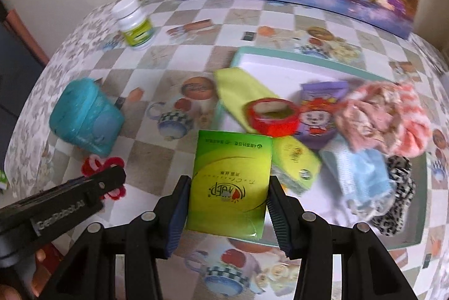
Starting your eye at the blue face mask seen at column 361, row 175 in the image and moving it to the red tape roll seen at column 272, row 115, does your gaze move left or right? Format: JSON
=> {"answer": "left"}
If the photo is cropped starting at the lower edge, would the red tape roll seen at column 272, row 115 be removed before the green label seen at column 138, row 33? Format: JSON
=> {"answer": "yes"}
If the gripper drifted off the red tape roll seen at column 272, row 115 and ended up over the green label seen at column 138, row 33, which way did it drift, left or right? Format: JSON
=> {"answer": "left"}
